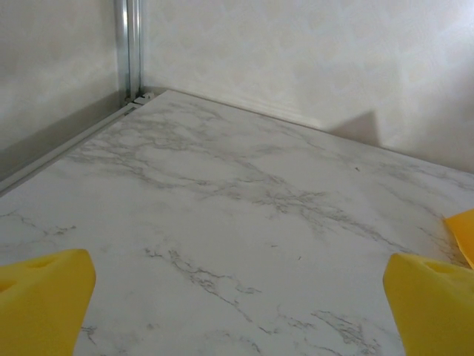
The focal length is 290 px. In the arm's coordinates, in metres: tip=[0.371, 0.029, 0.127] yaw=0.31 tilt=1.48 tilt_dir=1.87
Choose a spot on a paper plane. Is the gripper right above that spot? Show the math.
Paper plane: pixel (464, 231)
Where the gripper would land: below the image
Gap right in the image ≈ 0.256 m
Gap up in the image ≈ 0.161 m
Image right, in the arm's axes = (cos(yaw), sin(yaw)) = (cos(0.31), sin(0.31)) = (0.952, 0.305)
Image up, in the arm's axes = (-sin(yaw), cos(yaw)) = (-0.305, 0.952)
Move = gap right × image right + gap up × image up = 0.256 × (0.952, 0.305) + 0.161 × (-0.305, 0.952) = (0.195, 0.231) m
Goal = tip + move = (0.371, 0.029) + (0.195, 0.231) = (0.566, 0.260) m
Distance to move = √(0.195² + 0.231²) = 0.302 m
Lined up (within 0.02 m)? 0.302 ≥ 0.02, so no
